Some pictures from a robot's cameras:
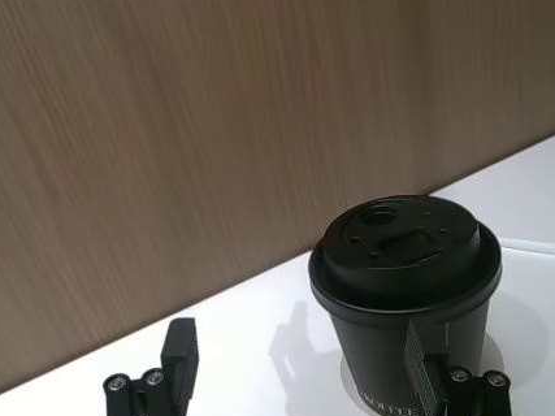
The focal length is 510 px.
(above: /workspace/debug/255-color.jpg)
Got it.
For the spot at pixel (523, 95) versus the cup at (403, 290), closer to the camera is the cup at (403, 290).
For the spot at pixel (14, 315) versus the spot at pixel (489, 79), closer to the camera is the spot at pixel (14, 315).
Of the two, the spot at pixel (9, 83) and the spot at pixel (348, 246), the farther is the spot at pixel (9, 83).
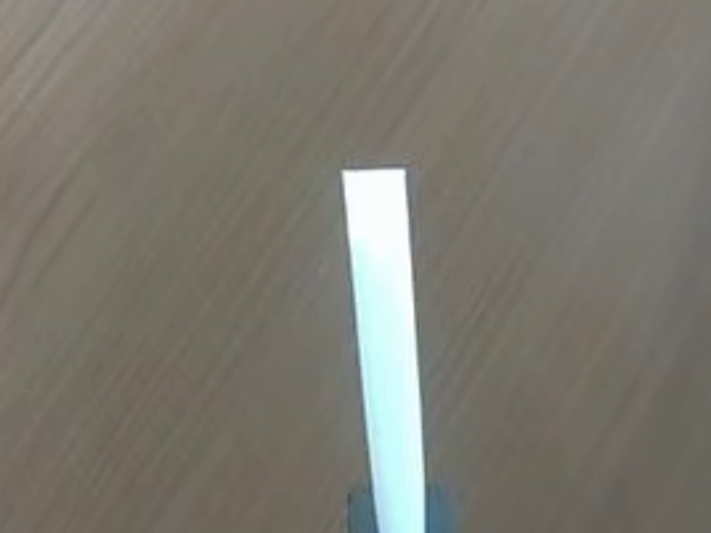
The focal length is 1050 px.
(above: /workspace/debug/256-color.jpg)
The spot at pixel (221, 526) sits 41 cm from the camera.
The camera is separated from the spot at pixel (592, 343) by 53 cm.
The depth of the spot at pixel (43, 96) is 32 cm.
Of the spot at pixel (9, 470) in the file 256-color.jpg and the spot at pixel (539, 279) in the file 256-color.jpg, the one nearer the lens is the spot at pixel (9, 470) in the file 256-color.jpg.
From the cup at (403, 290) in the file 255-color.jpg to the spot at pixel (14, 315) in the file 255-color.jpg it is 27 cm.
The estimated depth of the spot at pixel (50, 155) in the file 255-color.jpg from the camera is 32 cm.
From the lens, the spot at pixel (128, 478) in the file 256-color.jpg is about 37 cm away.
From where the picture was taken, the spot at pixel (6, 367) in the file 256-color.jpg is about 33 cm away.
